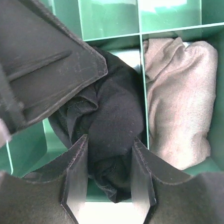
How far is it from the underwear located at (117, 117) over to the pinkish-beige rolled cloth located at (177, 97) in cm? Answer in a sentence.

From the underwear located at (117, 117) to the pinkish-beige rolled cloth located at (177, 97) it is 5.3 cm.

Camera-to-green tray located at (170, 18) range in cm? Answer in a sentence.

Measured from the camera, the green tray located at (170, 18) is 18.6 cm away.

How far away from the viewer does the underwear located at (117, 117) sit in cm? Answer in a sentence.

The distance from the camera to the underwear located at (117, 117) is 13.4 cm.

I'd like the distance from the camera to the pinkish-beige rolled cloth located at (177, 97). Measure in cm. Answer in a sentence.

The pinkish-beige rolled cloth located at (177, 97) appears at a camera distance of 15.1 cm.

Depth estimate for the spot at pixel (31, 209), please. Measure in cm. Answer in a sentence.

The camera is separated from the spot at pixel (31, 209) by 4.6 cm.

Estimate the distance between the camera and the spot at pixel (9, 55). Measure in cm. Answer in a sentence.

The spot at pixel (9, 55) has a depth from the camera of 8.7 cm.

